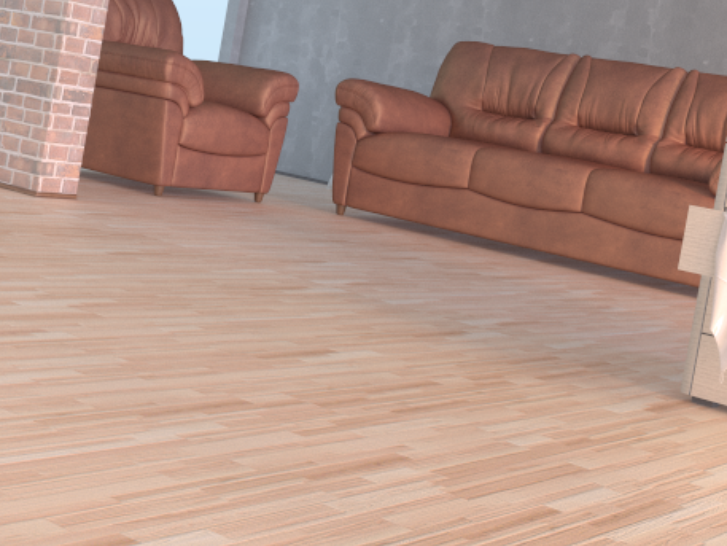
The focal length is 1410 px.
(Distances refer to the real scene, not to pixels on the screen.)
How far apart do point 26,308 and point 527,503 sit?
4.17ft

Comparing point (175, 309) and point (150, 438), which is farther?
point (175, 309)

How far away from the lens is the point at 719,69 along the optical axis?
7454 mm

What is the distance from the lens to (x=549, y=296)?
16.1 ft

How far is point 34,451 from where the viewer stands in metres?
1.93

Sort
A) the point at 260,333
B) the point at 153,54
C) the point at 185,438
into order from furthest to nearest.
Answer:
the point at 153,54 > the point at 260,333 > the point at 185,438

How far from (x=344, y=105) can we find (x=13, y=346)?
14.0 feet

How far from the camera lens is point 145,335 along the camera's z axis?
2895mm

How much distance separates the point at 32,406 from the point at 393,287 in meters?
2.31

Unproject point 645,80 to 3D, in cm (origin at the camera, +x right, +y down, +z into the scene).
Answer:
(133, -91, 665)

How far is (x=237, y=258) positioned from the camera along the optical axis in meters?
4.40

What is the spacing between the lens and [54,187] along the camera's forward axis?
5190 mm

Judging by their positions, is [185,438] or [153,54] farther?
[153,54]

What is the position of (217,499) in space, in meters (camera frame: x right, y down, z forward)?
(-0.19, 0.29, 1.88)

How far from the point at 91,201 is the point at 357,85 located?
5.79ft

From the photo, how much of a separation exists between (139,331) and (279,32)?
641cm

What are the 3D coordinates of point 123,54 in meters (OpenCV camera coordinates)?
(-1.03, -0.93, 5.96)

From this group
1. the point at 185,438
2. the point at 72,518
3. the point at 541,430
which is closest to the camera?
the point at 72,518

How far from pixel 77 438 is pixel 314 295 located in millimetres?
1894

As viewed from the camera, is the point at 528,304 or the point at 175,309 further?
the point at 528,304

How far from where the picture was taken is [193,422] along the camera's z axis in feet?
7.39

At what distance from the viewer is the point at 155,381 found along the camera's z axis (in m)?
2.49

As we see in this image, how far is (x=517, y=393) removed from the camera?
9.85ft
